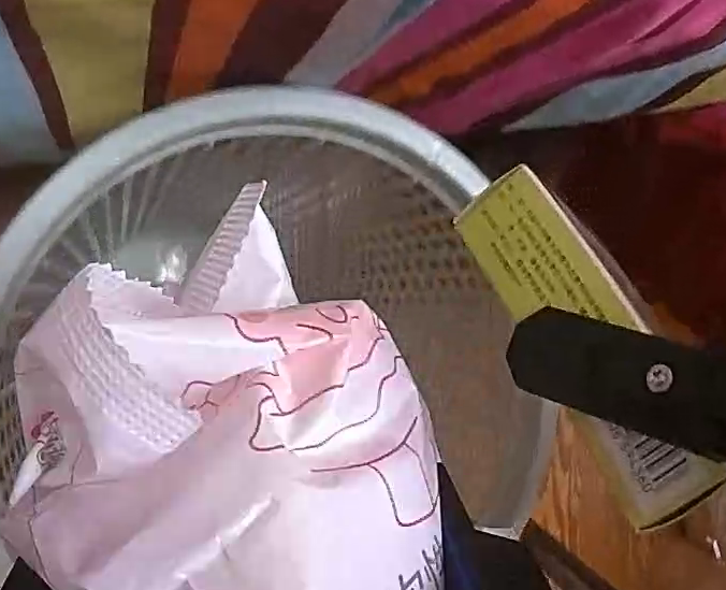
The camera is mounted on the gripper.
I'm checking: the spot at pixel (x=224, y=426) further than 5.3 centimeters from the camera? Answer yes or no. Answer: Yes.
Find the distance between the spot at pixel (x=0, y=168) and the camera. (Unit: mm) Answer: About 376 millimeters from the camera.
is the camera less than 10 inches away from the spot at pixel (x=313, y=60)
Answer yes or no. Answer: Yes.
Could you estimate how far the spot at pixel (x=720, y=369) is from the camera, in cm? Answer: I'd say 9.3 centimeters.
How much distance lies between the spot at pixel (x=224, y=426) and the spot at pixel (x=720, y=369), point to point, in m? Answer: Close to 0.075 meters.
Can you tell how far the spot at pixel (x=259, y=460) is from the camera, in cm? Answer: Close to 8.0 centimeters.
